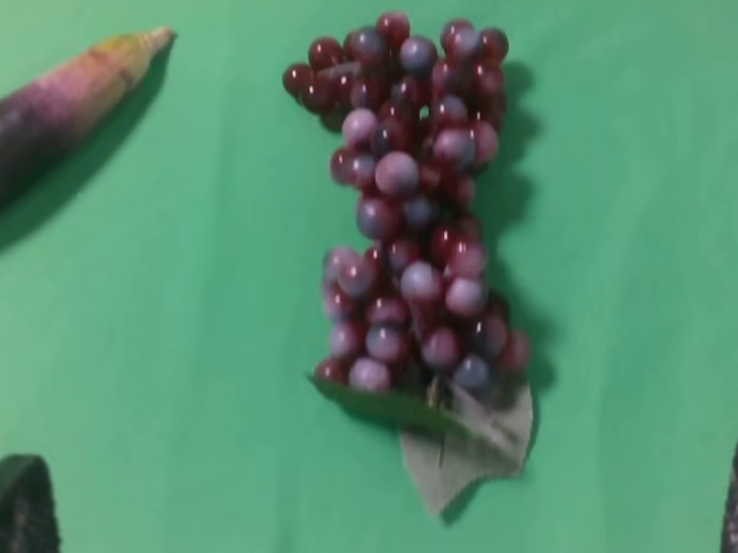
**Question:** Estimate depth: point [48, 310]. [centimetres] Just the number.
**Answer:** 42.9

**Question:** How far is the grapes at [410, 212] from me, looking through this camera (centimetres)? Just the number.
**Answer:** 37.2

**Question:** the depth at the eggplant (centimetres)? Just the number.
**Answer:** 42.4

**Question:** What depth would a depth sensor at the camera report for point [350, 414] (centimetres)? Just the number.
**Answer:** 39.7

